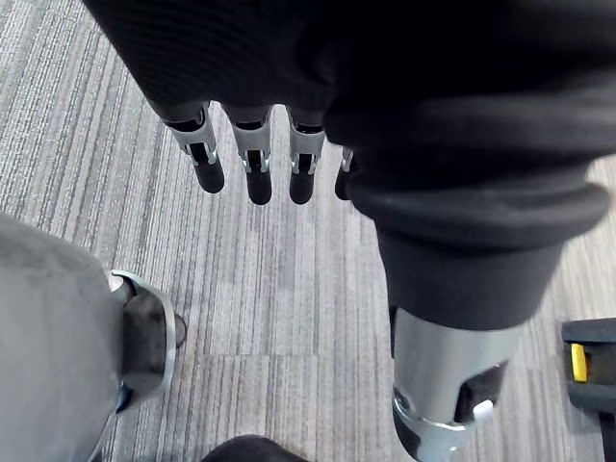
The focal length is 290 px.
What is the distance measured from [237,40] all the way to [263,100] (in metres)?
0.020

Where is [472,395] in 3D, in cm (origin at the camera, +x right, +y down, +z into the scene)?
(4.2, 4.1, 7.7)

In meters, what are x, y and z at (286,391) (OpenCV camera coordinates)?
(-0.046, 0.237, 0.455)

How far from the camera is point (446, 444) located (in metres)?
0.089

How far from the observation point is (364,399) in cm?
52.3

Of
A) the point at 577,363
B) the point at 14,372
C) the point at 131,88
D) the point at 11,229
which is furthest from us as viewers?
the point at 577,363

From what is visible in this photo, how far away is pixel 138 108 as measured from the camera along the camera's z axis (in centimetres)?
43.3

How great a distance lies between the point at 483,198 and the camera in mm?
53

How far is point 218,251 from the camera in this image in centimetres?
45.0

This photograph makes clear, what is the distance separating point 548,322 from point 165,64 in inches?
50.91

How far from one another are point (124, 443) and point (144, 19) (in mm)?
457

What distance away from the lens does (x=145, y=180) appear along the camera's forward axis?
1.370ft

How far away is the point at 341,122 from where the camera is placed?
6.0cm

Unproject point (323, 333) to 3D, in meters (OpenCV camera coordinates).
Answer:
(0.014, 0.164, 0.508)

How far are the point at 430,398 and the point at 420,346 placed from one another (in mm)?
18

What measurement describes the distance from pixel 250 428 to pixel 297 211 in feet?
1.148

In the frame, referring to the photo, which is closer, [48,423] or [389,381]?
[48,423]

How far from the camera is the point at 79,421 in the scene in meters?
0.132

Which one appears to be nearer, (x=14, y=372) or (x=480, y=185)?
(x=480, y=185)

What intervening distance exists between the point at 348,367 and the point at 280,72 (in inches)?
20.95

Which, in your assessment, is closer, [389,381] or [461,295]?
[461,295]

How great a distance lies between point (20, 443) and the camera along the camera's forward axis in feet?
0.331

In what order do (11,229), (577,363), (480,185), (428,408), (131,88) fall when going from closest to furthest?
(480,185) < (428,408) < (11,229) < (131,88) < (577,363)
